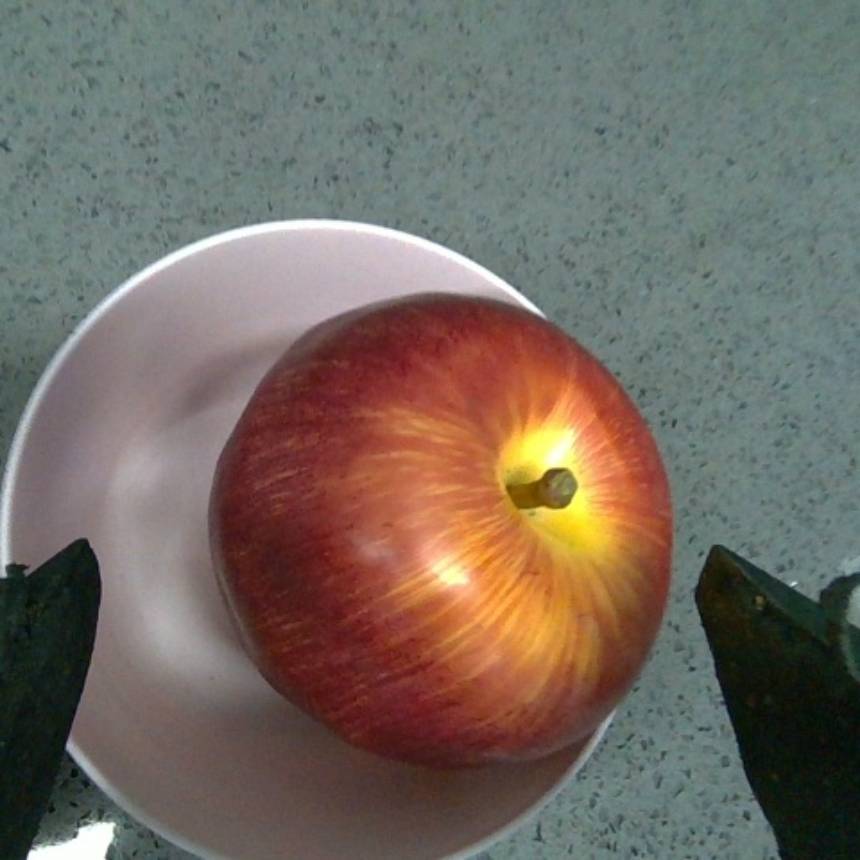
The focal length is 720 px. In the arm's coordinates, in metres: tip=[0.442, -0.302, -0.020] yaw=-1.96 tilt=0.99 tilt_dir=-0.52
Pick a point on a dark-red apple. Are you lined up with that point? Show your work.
Dark-red apple: pixel (443, 527)
Going straight down, the gripper lands at: (397, 570)
Offset right in the picture ≈ 0.004 m
Offset up in the picture ≈ 0.004 m
Picture right, in the arm's axes = (cos(yaw), sin(yaw)) = (cos(-1.96), sin(-1.96)) = (-0.379, -0.925)
Picture up, in the arm's axes = (-sin(yaw), cos(yaw)) = (0.925, -0.379)
Move = offset right × picture right + offset up × picture up = 0.004 × (-0.379, -0.925) + 0.004 × (0.925, -0.379) = (0.002, -0.005) m
New position = tip + move = (0.442, -0.302) + (0.002, -0.005) = (0.444, -0.307) m
Length of the move = √(0.002² + (-0.005)²) = 0.005 m
Lined up (within 0.02 m)? 0.005 < 0.02, so yes
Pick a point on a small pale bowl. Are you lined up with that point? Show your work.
Small pale bowl: pixel (120, 450)
Going straight down, the gripper lands at: (397, 570)
Offset right in the picture ≈ -0.044 m
Offset up in the picture ≈ 0.035 m
Picture right, in the arm's axes = (cos(yaw), sin(yaw)) = (cos(-1.96), sin(-1.96)) = (-0.379, -0.925)
Picture up, in the arm's axes = (-sin(yaw), cos(yaw)) = (0.925, -0.379)
Move = offset right × picture right + offset up × picture up = -0.044 × (-0.379, -0.925) + 0.035 × (0.925, -0.379) = (0.049, 0.027) m
New position = tip + move = (0.442, -0.302) + (0.049, 0.027) = (0.491, -0.275) m
Length of the move = √(0.049² + 0.027²) = 0.056 m
Lined up (within 0.02 m)? 0.056 ≥ 0.02, so no
